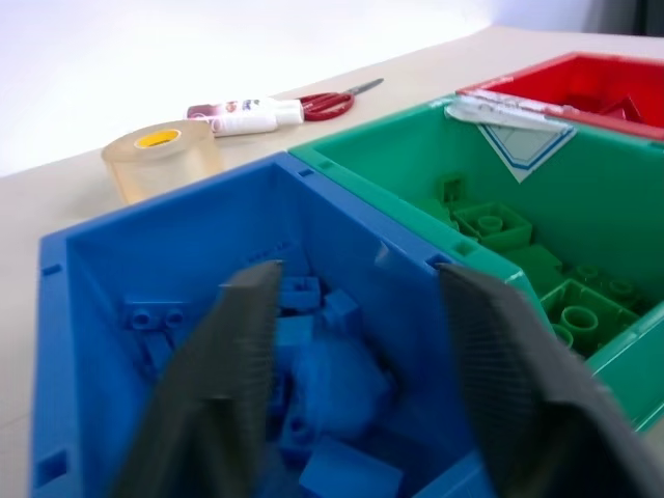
what's the real distance the spot at (495, 308) to the spot at (140, 350)
Give it in centimeters.
18.9 centimeters

I want to know how far the spot at (339, 175) is from the spot at (427, 173). Give it in centimeters.
10.8 centimeters

whether the spot at (571, 58) is farther from the viewer than the spot at (495, 308)
yes

How far back from the lens is the spot at (339, 175)? Give it in centimeters.
20.2 centimeters

Along the camera's optical axis, how much farther is the spot at (176, 155) than the spot at (140, 350)? Give it in centimeters.
11.9 centimeters

In three-dimensional space, how far apart are the spot at (571, 58) and the spot at (172, 206)? Give it in centimeters.
35.7 centimeters

